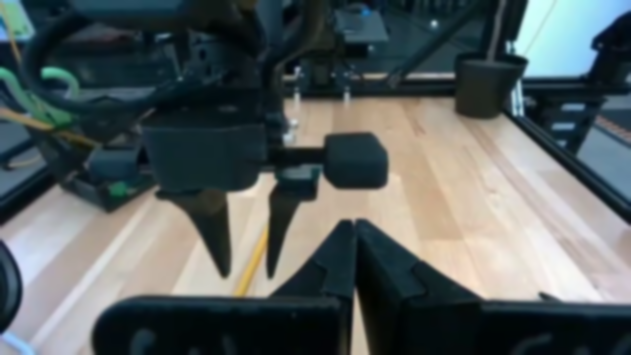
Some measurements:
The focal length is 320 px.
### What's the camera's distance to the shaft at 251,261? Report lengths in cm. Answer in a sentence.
The photo places the shaft at 251,261 at a depth of 31.3 cm.

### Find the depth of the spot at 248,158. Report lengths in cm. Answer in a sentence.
Seen from the camera, the spot at 248,158 lies at a depth of 14.3 cm.

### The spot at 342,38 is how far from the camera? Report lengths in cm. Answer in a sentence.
The spot at 342,38 is at a depth of 65.5 cm.

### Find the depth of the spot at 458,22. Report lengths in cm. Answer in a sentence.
By my estimate, the spot at 458,22 is 60.4 cm from the camera.

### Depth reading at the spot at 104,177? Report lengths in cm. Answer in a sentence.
The camera sees the spot at 104,177 at a depth of 19.4 cm.

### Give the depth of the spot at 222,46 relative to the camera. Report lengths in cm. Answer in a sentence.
In this image, the depth of the spot at 222,46 is roughly 16.6 cm.

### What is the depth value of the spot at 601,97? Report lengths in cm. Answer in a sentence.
The z-distance from the camera to the spot at 601,97 is 65.4 cm.

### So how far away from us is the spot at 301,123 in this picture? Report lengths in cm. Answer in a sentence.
The camera sees the spot at 301,123 at a depth of 58.7 cm.

